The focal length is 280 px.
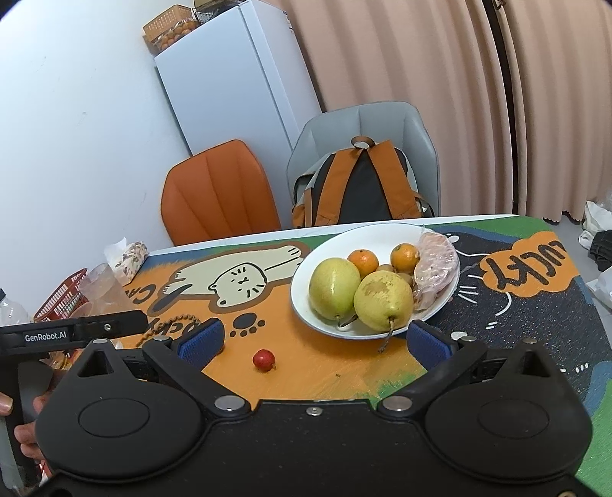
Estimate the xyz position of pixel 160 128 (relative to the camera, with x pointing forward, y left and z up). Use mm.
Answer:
(1047, 684, 547)

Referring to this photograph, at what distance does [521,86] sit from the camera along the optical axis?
3.114ft

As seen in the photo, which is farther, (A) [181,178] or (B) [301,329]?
(A) [181,178]

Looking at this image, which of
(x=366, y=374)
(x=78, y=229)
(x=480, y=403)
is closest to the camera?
(x=480, y=403)

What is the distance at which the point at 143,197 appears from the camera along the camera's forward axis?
982 mm

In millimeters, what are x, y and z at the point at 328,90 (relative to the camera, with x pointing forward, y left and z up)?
(1309, -73, 839)

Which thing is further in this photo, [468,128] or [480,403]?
[468,128]

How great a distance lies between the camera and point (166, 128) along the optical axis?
1.08 metres

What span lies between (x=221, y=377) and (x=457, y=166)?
1487 mm

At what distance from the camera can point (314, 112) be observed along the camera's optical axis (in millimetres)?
1256

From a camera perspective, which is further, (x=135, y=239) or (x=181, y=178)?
(x=181, y=178)

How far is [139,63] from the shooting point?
88.4cm

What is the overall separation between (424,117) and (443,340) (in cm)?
145.4

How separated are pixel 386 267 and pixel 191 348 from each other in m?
0.29

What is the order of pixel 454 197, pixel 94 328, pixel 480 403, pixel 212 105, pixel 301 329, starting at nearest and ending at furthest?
pixel 480 403 → pixel 94 328 → pixel 301 329 → pixel 212 105 → pixel 454 197

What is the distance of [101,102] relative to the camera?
0.75m

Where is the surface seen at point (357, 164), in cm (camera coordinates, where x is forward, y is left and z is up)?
(74.5, -11.9, 23.9)

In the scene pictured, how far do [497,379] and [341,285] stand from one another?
250 millimetres

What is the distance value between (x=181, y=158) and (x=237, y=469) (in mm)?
1377

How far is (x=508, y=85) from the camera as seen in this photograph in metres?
1.00

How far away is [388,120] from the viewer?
744mm

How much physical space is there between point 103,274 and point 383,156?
2.265ft

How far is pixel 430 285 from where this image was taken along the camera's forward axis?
26.9cm
